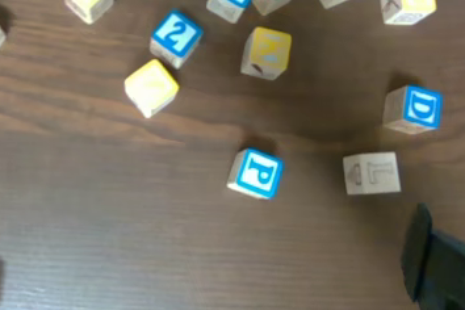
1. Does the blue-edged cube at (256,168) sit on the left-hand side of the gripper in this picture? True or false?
False.
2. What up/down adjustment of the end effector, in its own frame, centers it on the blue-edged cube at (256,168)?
In the gripper frame, the vertical correction needed to align with the blue-edged cube at (256,168) is 9.2 cm down.
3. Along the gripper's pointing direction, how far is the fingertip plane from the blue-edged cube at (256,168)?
Depth-wise, along the approach, the blue-edged cube at (256,168) lies in front of the fingers by 20.3 cm.
